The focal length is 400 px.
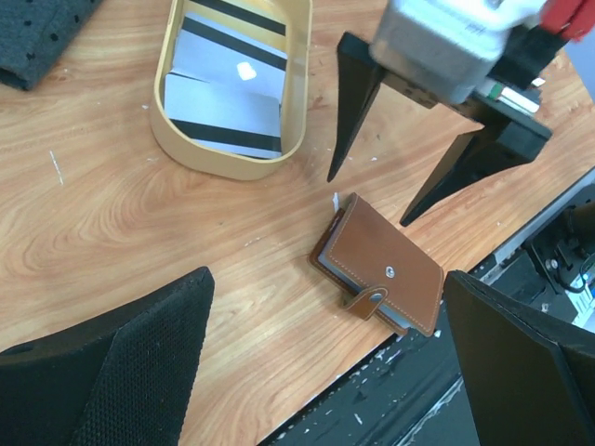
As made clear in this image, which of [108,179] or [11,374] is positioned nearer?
[11,374]

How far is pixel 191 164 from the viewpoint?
0.917 ft

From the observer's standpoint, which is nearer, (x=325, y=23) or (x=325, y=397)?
(x=325, y=397)

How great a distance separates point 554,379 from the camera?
7.2cm

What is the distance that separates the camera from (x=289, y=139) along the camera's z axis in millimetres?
308

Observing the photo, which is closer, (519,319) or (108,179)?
(519,319)

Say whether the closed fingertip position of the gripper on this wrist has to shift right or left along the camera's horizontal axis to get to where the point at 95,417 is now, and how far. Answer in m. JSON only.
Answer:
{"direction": "left", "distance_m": 0.050}

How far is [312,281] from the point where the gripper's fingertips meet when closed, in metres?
0.159

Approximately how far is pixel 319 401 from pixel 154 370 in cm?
20.7

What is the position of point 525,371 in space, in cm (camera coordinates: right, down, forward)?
(5.0, 3.3, 8.3)

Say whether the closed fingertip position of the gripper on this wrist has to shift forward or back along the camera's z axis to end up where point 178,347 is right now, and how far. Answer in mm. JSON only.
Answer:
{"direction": "back", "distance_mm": 31}

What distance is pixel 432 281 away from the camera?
1.050 ft

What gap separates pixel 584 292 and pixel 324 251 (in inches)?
14.20

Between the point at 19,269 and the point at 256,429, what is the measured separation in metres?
0.168

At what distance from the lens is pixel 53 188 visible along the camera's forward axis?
25.3 cm

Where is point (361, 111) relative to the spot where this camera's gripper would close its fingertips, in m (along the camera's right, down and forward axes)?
(0.026, -0.085, 0.083)

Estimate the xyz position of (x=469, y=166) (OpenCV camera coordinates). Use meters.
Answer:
(0.098, -0.032, 0.221)

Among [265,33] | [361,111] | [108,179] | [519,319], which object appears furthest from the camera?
[265,33]

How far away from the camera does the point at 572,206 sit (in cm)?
46.3

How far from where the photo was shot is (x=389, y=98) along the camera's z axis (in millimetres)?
400

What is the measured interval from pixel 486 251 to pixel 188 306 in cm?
35.4

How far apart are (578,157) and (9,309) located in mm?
644

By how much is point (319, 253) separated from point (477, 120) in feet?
0.475

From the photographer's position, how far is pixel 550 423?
0.241ft

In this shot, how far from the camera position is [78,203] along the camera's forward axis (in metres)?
0.256

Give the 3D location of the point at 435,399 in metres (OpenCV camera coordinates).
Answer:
(0.114, 0.145, 0.320)

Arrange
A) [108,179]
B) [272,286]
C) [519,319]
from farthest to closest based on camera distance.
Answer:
1. [272,286]
2. [108,179]
3. [519,319]
